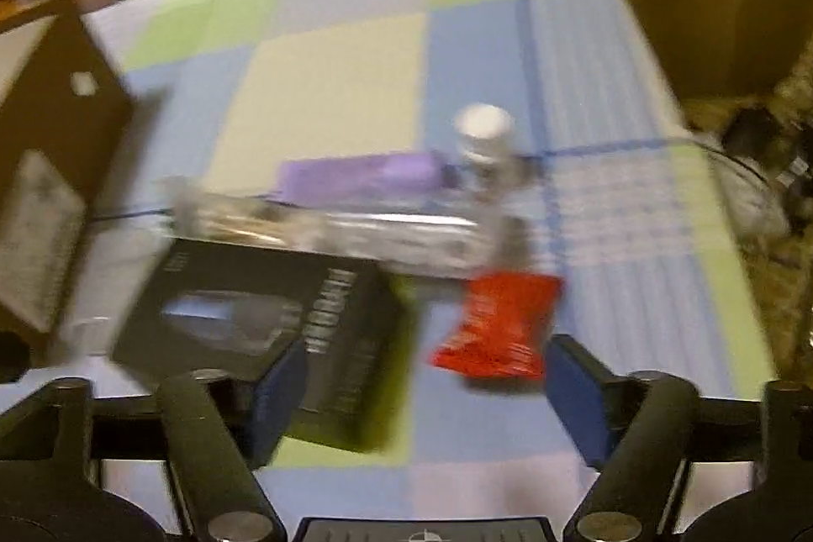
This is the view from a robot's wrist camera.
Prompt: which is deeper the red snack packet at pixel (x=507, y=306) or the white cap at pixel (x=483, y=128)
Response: The white cap.

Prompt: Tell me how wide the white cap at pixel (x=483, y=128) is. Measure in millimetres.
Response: 29 mm.

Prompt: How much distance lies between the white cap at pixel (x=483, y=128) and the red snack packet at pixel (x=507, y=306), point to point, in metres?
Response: 0.099 m.

